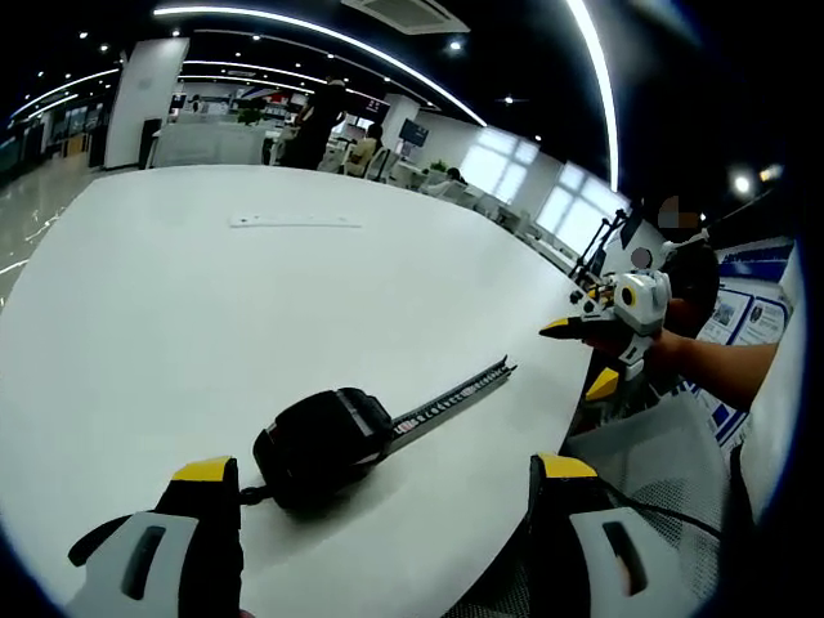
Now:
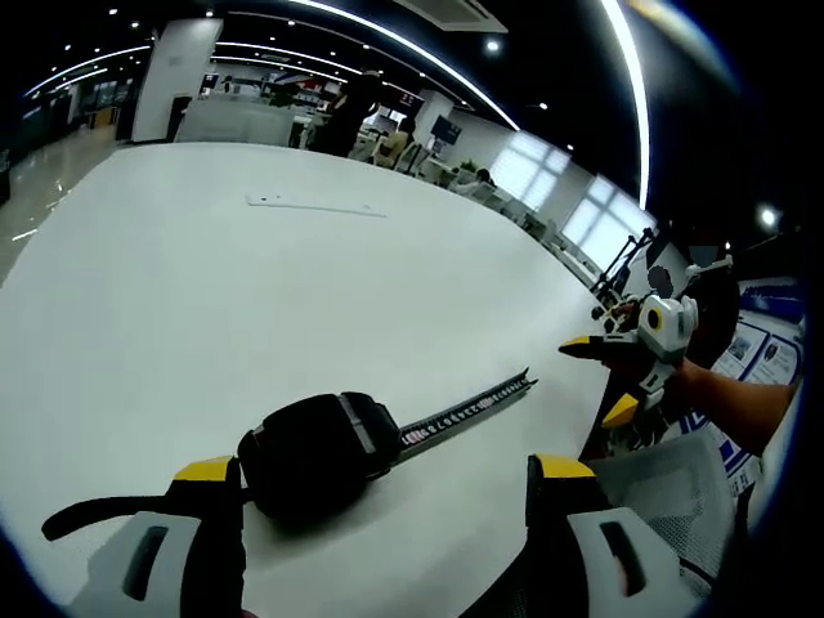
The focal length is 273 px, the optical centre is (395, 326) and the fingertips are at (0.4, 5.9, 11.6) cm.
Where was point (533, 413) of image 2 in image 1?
[516, 397]
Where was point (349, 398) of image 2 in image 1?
[345, 393]
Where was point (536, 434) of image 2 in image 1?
[521, 417]
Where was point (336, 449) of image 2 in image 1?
[340, 440]
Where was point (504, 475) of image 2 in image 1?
[491, 457]
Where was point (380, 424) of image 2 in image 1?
[374, 414]
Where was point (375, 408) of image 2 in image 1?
[368, 400]
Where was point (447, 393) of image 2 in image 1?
[432, 385]
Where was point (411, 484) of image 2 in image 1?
[402, 473]
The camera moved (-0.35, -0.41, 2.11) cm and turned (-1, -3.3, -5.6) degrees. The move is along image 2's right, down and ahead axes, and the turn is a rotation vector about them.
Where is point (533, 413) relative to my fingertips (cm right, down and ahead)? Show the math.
Same point in image 1: (516, 397)
Lens distortion: too large to triangulate
Depth by eye: about 29.5 cm
Right of the camera: about 17.1 cm
Down from the camera: about 10.8 cm
Offset = (right, down, depth) - fingertips = (17.1, 10.8, 29.5) - (0.4, 5.9, 11.6) = (16.7, 4.9, 17.9) cm
If I closed now, would that point be between the fingertips? no
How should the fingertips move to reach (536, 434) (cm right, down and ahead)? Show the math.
Same point in image 1: (521, 417)
Lens distortion: too large to triangulate
Depth by eye: about 27.1 cm
Right of the camera: about 16.5 cm
Down from the camera: about 12.6 cm
Offset = (right, down, depth) - fingertips = (16.5, 12.6, 27.1) - (0.4, 5.9, 11.6) = (16.1, 6.7, 15.5) cm
If I closed now, would that point be between the fingertips? no
